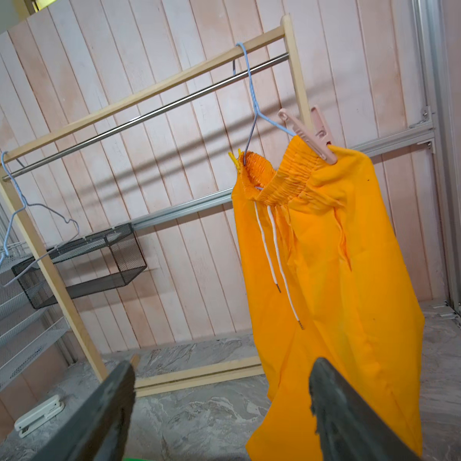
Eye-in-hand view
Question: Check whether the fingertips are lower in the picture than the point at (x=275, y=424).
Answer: No.

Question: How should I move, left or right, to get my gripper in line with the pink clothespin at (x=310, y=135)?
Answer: The pink clothespin at (x=310, y=135) lies to the gripper's right.

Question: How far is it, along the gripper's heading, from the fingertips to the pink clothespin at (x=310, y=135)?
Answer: Along the gripper's pointing direction, the pink clothespin at (x=310, y=135) lies ahead of the fingertips by 21.9 cm.

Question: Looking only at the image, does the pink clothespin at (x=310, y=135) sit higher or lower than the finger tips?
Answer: The pink clothespin at (x=310, y=135) is higher in the image.

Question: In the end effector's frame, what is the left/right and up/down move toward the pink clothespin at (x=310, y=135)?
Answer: In the gripper's frame, pointing the fingers straight at the pink clothespin at (x=310, y=135) calls for a shift of 8.7 cm to the right and 4.8 cm up.

